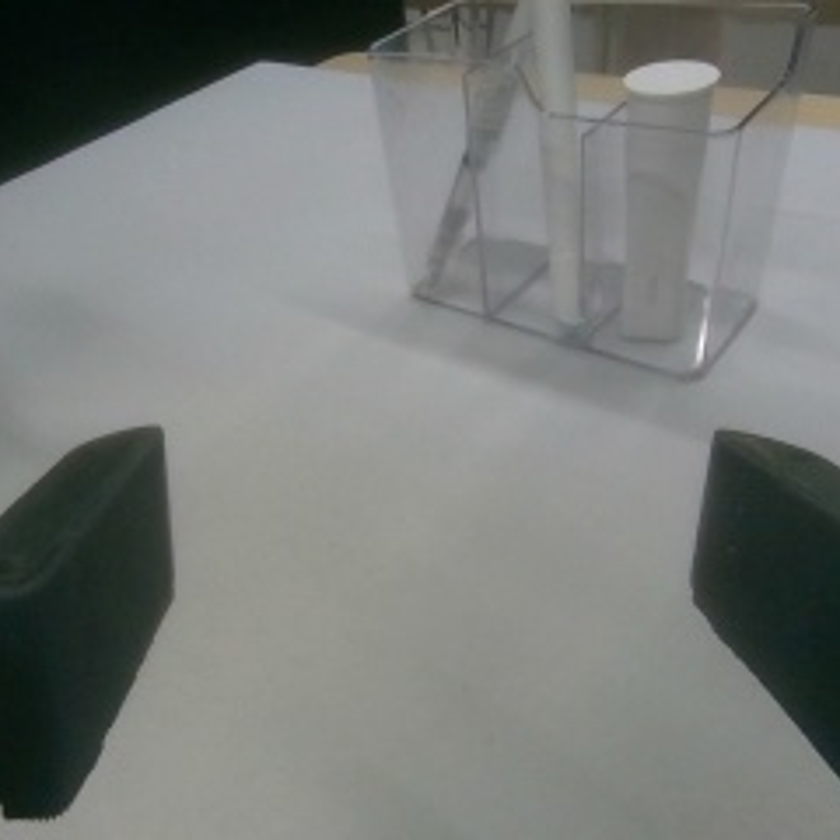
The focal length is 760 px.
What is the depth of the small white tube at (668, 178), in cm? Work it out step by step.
Actual size ≈ 8.6 cm
Opposite edges: (662, 339), (674, 59)
Size in the image = sqrt((674 - 662)^2 + (339 - 59)^2) = 280 px
Depth = focal length * actual size / size in the image = 760 * 8.6 / 280 = 23.3 cm
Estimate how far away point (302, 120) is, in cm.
51.1
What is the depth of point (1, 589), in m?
0.06
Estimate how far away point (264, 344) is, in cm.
32.1
